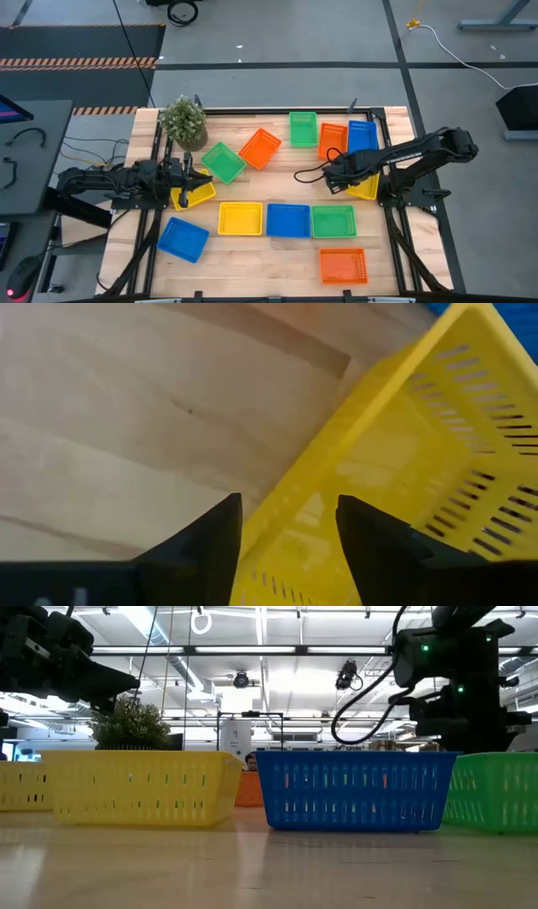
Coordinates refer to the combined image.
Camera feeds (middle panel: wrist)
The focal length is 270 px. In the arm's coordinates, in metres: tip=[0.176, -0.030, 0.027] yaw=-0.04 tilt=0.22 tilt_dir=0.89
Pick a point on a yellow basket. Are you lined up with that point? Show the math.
Yellow basket: at (395, 463)
Going straight down, the gripper lands at: (280, 481)
Offset right in the picture ≈ 0.071 m
Offset up in the picture ≈ 0.005 m
Picture right, in the arm's axes = (cos(yaw), sin(yaw)) = (cos(-0.04), sin(-0.04)) = (0.999, -0.040)
Picture up, in the arm's axes = (-sin(yaw), cos(yaw)) = (0.040, 0.999)
Move = offset right × picture right + offset up × picture up = 0.071 × (0.999, -0.040) + 0.005 × (0.040, 0.999) = (0.071, 0.002) m
Target = tip + move = (0.176, -0.030) + (0.071, 0.002) = (0.247, -0.028) m
Distance to move = √(0.071² + 0.002²) = 0.071 m
Lined up (within 0.02 m)? 0.071 ≥ 0.02, so no
